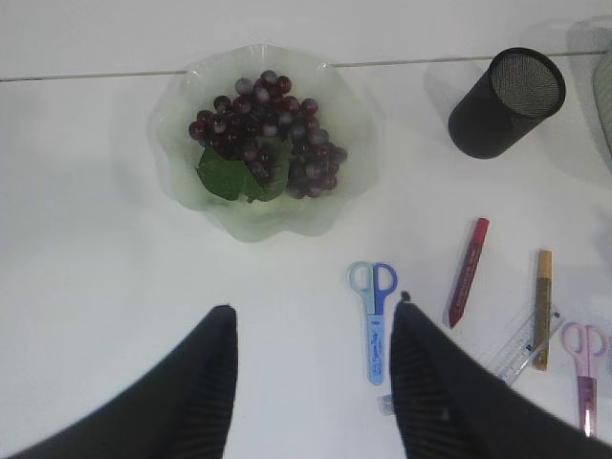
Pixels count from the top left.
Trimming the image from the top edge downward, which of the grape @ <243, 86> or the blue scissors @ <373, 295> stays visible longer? The blue scissors
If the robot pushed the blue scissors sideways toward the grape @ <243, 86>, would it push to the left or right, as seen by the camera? Left
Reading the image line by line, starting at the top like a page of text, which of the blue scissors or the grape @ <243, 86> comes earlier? The grape
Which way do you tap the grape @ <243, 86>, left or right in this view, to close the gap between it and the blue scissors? Right
